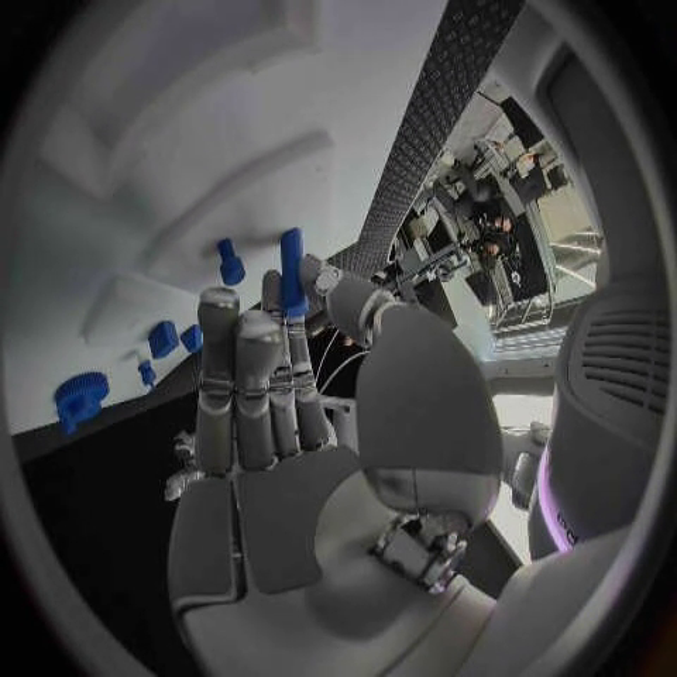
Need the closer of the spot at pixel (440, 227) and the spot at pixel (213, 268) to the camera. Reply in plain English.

The spot at pixel (213, 268) is closer to the camera.

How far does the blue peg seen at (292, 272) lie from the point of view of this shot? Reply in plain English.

Around 11.9 cm.

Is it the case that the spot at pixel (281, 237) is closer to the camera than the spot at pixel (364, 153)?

no

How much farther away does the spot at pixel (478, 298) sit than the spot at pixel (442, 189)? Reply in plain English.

Around 73.4 cm, I think.

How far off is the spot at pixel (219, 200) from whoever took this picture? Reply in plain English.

Roughly 7.1 cm from the viewpoint.

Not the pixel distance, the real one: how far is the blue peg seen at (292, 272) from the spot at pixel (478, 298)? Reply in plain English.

I get 343.9 cm.

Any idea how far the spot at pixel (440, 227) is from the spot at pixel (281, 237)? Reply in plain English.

It's about 144.6 cm.

